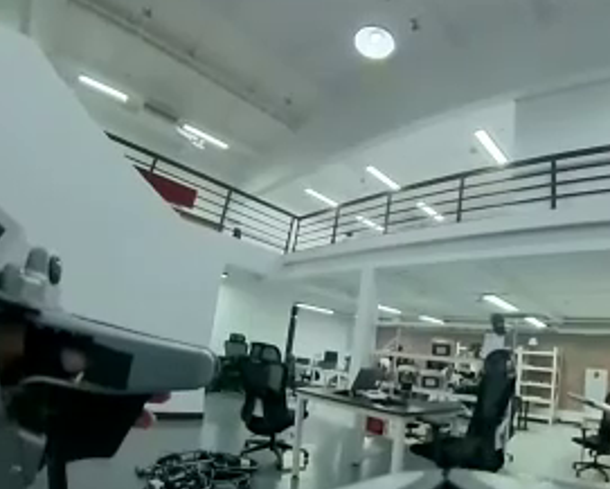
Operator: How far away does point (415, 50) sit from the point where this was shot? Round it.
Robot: 17ft
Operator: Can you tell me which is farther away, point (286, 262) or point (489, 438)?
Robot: point (286, 262)
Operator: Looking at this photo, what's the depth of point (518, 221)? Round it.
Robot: 11ft
